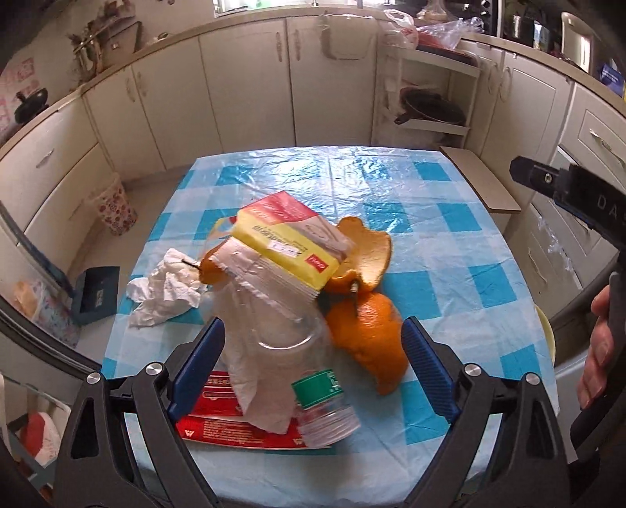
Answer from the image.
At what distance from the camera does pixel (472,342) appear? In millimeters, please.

185mm.

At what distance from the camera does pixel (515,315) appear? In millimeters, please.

192mm.

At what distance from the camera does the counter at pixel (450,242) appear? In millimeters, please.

266mm.

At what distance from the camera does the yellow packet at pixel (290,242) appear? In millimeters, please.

185mm.

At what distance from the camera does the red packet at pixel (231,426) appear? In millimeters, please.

149mm.

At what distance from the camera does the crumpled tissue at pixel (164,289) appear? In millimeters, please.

201mm.

